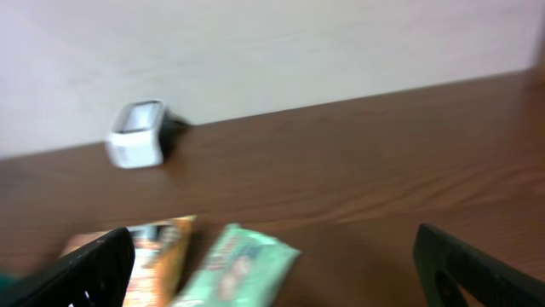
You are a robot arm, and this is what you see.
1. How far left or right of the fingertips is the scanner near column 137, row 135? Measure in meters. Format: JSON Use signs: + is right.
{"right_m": -0.230}
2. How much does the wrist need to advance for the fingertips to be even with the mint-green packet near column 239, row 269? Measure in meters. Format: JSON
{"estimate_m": 0.108}
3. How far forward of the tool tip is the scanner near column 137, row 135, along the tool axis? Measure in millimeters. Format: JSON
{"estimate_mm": 368}
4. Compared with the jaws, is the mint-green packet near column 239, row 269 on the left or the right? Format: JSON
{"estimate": "left"}
